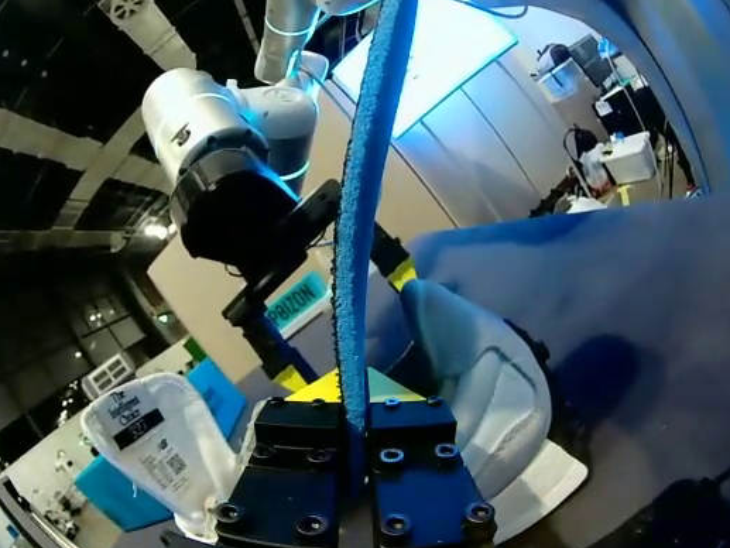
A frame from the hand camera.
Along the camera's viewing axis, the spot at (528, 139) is 6.7 feet out.
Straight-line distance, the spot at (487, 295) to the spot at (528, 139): 7.9 feet.
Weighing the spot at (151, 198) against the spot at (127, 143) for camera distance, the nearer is the spot at (127, 143).
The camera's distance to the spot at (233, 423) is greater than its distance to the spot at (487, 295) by 0.7 feet.
